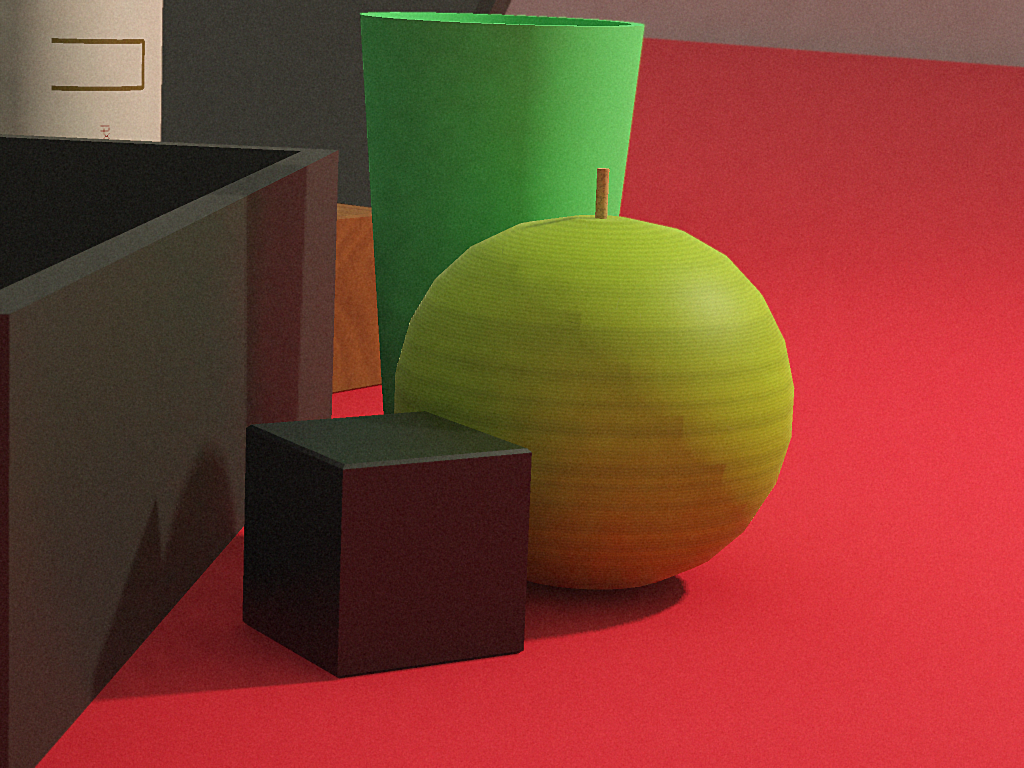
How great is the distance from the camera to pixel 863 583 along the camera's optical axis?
0.525m

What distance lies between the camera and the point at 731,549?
0.550m

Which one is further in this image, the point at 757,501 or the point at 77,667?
the point at 757,501

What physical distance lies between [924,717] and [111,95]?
36.3cm

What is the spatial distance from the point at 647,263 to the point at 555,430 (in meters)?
0.039

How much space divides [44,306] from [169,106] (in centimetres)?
76.7

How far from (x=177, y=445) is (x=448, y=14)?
0.160 meters

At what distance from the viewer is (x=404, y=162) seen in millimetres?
553

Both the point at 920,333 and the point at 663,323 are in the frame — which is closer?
the point at 663,323

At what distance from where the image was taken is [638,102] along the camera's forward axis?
2.075 metres

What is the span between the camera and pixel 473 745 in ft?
1.346

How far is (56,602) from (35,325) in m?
0.049

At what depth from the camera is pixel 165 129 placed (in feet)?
3.706

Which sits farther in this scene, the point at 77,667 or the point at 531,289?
the point at 531,289

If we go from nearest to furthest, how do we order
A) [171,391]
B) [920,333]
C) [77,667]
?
[77,667] → [171,391] → [920,333]

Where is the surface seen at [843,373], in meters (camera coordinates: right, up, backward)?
(0.106, 0.003, -0.785)

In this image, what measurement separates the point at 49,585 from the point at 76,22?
34.0 centimetres

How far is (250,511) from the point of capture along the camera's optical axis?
1.540ft

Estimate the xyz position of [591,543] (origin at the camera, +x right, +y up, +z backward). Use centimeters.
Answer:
(1.6, -3.1, -48.3)

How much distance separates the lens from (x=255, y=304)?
0.554m

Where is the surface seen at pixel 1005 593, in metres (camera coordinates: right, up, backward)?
(0.105, -0.044, -0.521)

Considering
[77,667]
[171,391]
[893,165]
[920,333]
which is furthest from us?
[893,165]

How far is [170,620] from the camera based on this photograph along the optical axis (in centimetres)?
47.7
